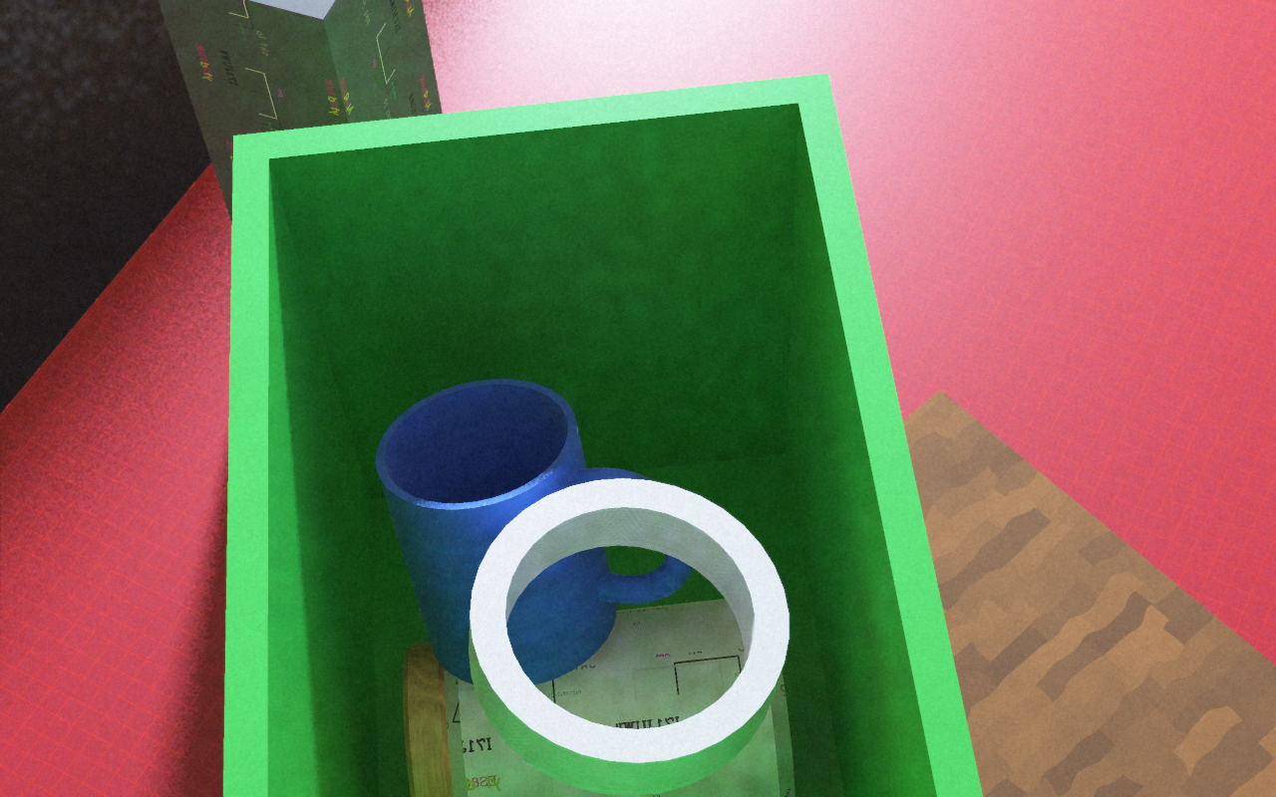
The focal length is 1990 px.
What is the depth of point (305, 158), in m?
0.660
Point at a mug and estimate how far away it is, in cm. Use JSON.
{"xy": [453, 539], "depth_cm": 64.2}
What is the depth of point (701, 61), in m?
0.974
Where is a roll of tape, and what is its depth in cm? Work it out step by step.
Position in the image: (681, 539)
Opposite edges: (472, 598), (779, 675)
Size in the image = √((779 − 472)² + (675 − 598)²) = 317 px
Physical size ≈ 9.6 cm
Distance from the camera = focal length × physical size / size in the image = 1990 × 9.6 / 317 = 60.3 cm
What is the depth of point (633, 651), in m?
0.696
